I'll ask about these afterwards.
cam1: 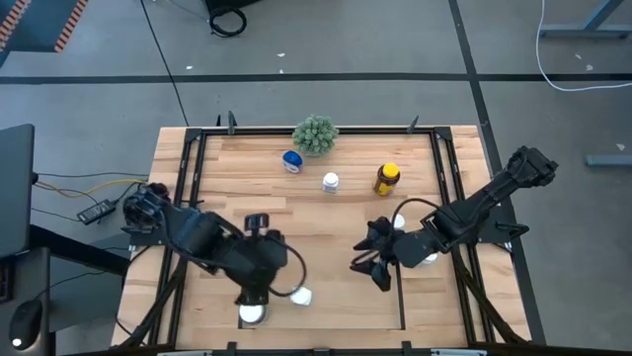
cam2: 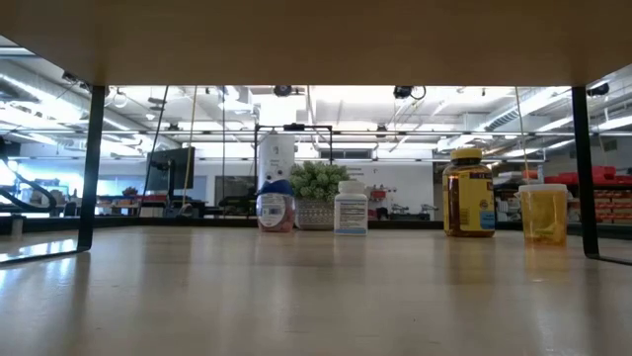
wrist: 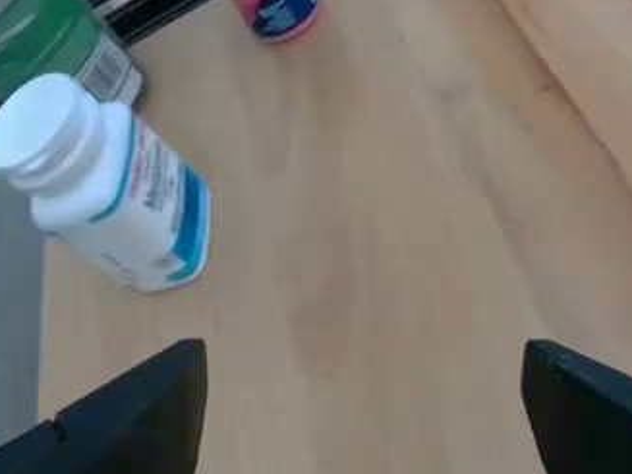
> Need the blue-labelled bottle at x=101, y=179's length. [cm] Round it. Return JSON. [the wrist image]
{"answer_cm": 9}
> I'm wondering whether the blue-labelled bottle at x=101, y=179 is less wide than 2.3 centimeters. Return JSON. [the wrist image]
{"answer": false}
